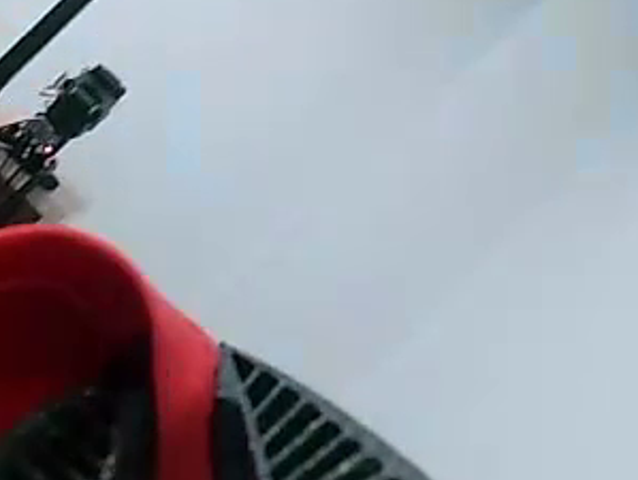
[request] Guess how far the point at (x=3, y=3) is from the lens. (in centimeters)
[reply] Estimated at 211.5 centimeters.
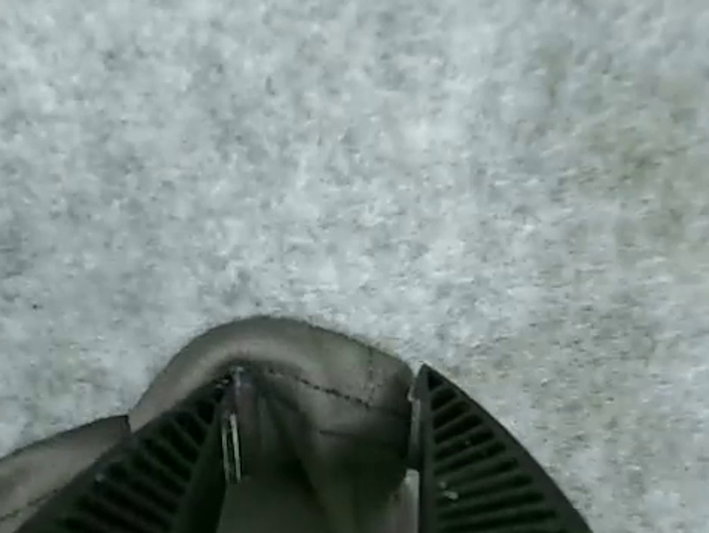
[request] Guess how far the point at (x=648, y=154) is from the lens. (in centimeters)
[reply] Estimated at 12.3 centimeters.
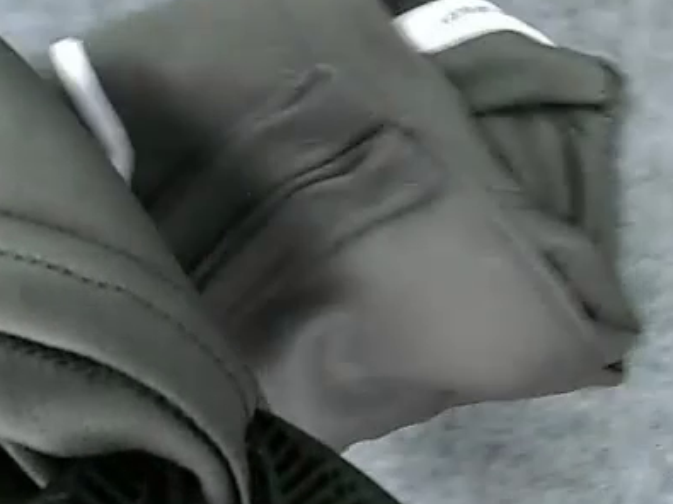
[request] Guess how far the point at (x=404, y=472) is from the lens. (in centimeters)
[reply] Estimated at 23.7 centimeters.
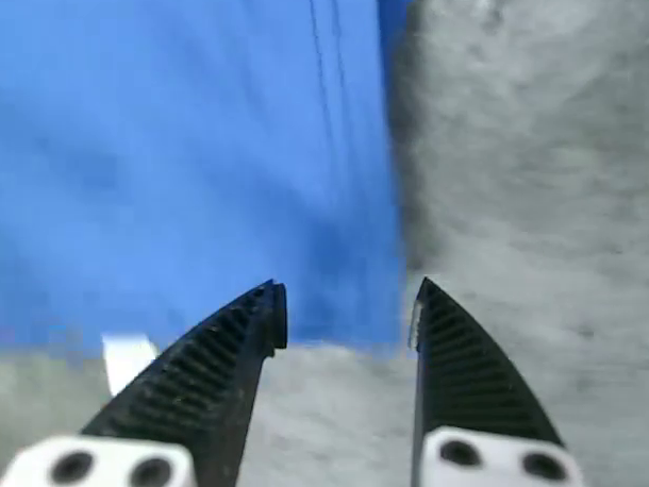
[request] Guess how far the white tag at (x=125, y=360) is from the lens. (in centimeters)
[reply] Estimated at 18.0 centimeters.
